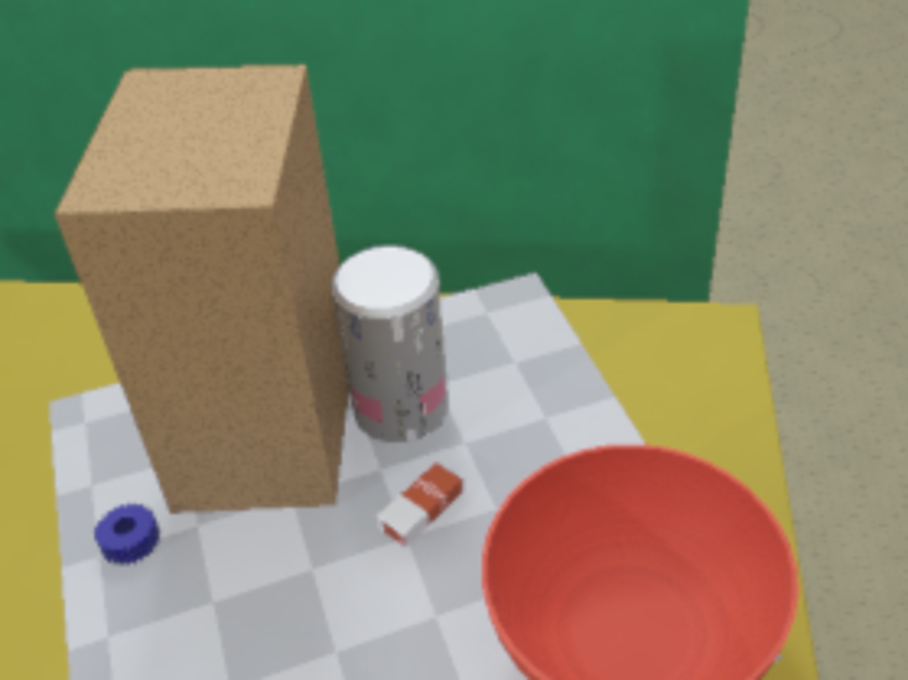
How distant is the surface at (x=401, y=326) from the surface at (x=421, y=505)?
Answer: about 11.3 centimetres
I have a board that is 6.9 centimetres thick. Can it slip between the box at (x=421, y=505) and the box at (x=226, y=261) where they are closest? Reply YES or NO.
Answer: NO
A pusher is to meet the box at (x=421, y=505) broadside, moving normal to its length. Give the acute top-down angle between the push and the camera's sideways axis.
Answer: about 44 deg
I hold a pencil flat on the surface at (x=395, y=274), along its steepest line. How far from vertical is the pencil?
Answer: about 90 deg
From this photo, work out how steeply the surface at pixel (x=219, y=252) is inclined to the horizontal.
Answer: about 90 deg
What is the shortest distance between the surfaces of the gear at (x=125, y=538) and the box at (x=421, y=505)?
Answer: about 13.4 centimetres
